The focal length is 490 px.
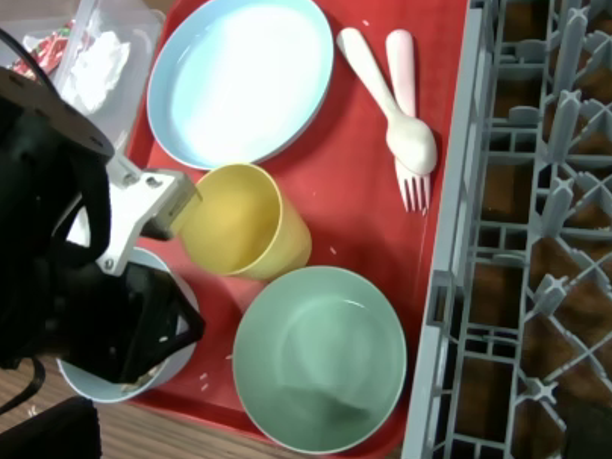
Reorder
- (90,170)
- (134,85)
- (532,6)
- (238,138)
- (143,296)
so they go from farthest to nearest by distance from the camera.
(134,85) → (238,138) → (532,6) → (143,296) → (90,170)

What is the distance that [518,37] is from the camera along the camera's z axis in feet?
1.228

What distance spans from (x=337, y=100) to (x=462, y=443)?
28.2 centimetres

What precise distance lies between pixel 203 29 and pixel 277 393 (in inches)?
13.72

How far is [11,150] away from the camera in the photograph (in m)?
0.191

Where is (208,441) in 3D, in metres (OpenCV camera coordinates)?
(-0.074, 0.163, 0.375)

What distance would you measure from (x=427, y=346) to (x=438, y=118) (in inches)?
8.02

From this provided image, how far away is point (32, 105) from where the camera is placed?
197 millimetres

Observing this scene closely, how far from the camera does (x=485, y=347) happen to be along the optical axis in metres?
0.317

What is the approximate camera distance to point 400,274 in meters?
0.358

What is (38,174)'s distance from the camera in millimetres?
199

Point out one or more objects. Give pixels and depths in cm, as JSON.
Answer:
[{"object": "empty blue-green bowl", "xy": [317, 356], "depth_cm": 36.0}, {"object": "pale blue plate", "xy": [241, 74], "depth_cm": 46.3}, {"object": "white spoon", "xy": [385, 96], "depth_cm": 39.8}]

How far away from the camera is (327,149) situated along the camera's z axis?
0.411 meters

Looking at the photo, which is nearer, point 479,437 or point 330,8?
point 479,437

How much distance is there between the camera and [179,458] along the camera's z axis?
37.9 centimetres

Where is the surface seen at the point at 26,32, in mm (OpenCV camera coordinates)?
(-324, -229, 591)

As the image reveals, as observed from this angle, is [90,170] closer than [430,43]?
Yes

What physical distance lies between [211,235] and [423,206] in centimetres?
15.7
